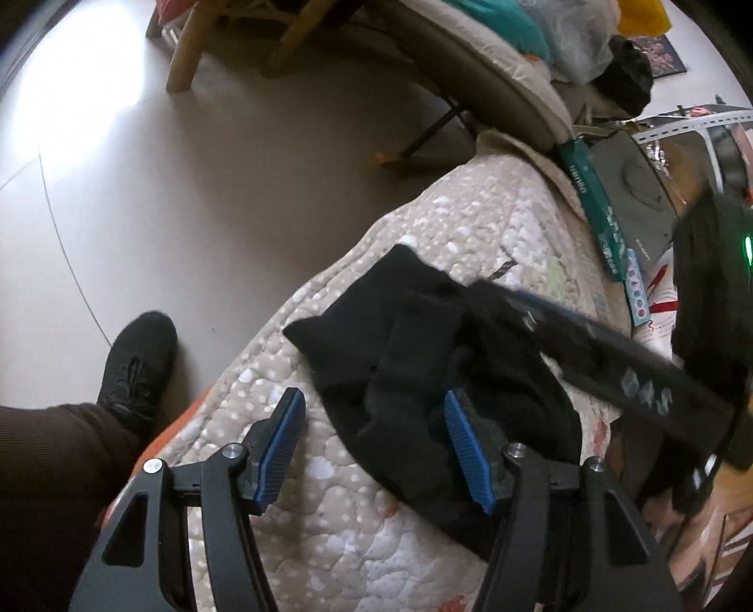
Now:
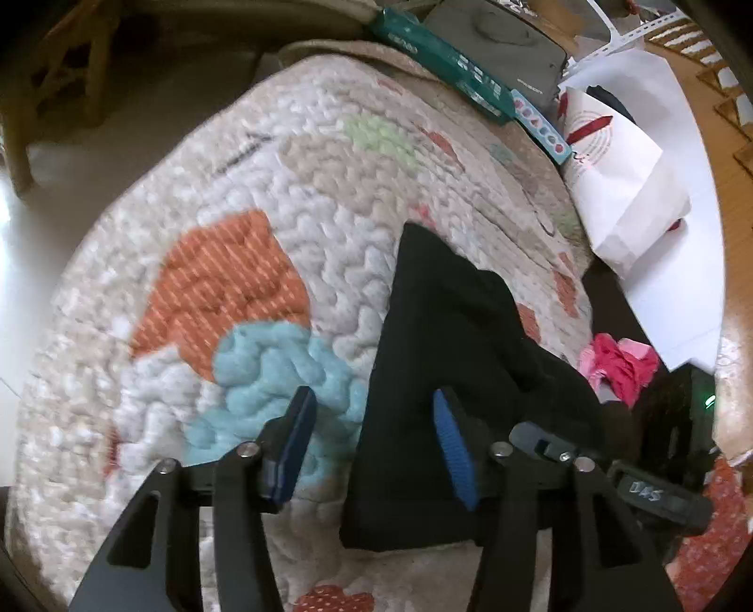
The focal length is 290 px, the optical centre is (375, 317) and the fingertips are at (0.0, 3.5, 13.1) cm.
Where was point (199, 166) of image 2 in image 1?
[472, 260]
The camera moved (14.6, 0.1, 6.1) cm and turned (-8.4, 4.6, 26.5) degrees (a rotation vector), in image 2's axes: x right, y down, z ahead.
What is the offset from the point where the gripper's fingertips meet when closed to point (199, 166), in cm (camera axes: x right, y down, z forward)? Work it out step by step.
Same point in image 1: (472, 260)
Lens distortion: too large to triangulate
Depth by eye ≈ 15.1 cm
Right of the camera ≈ -12.0 cm
Down from the camera ≈ -10.2 cm
From the fingertips = (right, down, depth) - fingertips = (-12.0, -10.2, 15.1) - (0.0, 3.5, 13.1) = (-12.0, -13.7, 2.0) cm
Is that point where the fingertips would close? no
